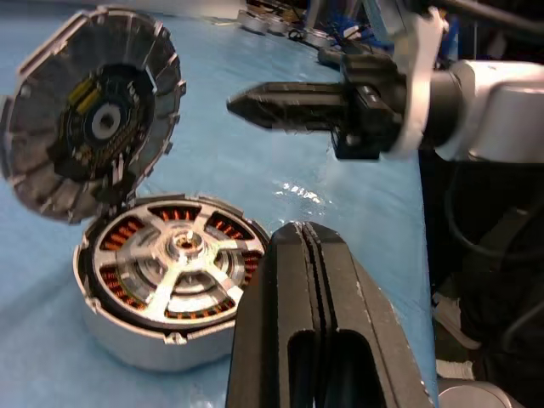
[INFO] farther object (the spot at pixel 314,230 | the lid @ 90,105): the lid @ 90,105
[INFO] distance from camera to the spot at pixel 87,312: 13 cm
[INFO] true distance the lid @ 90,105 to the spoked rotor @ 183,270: 8 cm
